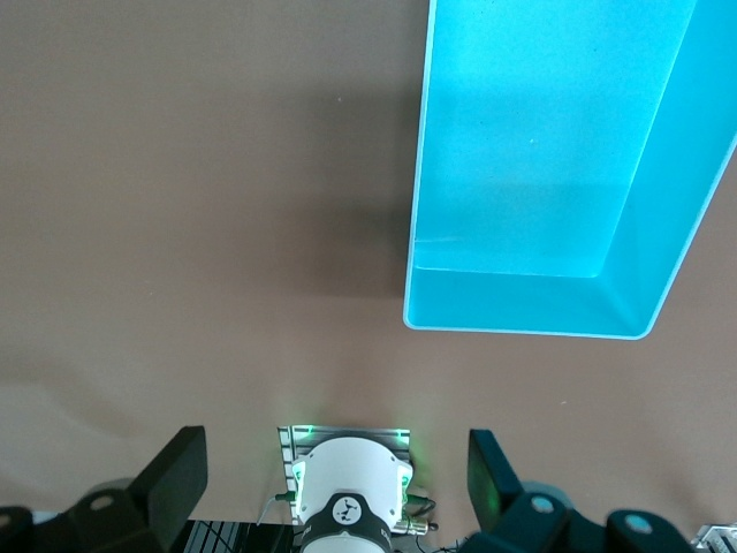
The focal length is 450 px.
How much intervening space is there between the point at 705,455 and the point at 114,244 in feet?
2.838

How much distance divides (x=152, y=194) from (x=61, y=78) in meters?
0.129

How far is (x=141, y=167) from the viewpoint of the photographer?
1.519ft

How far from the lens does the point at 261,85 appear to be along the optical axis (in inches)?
16.44

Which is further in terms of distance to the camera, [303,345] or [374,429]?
[374,429]

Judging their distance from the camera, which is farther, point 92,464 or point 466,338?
point 92,464

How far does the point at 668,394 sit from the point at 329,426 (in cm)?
47.3

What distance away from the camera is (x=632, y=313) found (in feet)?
1.449

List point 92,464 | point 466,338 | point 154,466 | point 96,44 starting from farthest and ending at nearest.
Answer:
point 92,464
point 466,338
point 96,44
point 154,466

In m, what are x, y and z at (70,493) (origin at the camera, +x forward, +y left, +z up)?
(0.776, 0.529, -0.379)

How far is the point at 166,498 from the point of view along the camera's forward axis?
120 millimetres

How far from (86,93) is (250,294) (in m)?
0.262

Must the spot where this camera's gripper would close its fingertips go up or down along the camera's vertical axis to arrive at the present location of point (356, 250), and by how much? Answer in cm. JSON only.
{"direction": "up", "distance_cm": 9.1}

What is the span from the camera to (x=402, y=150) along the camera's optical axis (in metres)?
0.444

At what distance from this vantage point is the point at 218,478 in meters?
0.736

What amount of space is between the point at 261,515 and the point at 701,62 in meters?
0.851

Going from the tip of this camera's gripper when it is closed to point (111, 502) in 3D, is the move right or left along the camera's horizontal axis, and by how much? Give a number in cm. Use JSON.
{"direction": "left", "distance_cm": 5.1}

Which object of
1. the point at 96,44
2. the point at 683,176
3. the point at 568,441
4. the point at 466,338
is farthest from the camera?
the point at 568,441

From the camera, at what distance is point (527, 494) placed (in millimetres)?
110

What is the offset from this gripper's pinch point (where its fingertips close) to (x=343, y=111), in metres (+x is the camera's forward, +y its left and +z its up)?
(0.263, 0.016, 0.220)

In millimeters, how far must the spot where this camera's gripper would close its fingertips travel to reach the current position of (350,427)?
519

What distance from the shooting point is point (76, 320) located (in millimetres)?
574

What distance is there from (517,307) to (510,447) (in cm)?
31.4

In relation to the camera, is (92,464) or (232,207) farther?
(92,464)

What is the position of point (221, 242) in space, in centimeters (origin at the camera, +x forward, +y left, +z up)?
(50.6, 17.0, 4.1)

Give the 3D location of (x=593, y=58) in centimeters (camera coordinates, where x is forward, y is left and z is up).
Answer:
(39.4, -19.8, 19.7)

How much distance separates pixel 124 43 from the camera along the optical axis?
40.3cm
